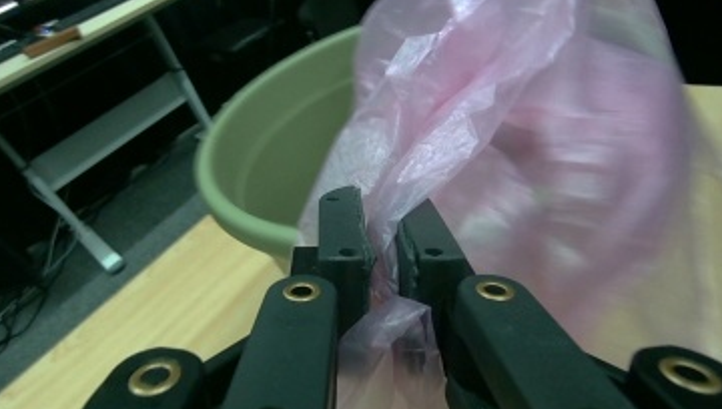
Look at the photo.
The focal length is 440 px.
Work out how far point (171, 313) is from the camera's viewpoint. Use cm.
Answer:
Roughly 41.8cm.
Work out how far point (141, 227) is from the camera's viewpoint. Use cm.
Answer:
Roughly 176.6cm.
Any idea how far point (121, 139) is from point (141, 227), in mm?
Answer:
Roughly 401mm.
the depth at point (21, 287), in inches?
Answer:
Roughly 57.9in.
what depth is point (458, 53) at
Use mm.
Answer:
Roughly 124mm.
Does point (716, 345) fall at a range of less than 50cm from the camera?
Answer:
Yes.
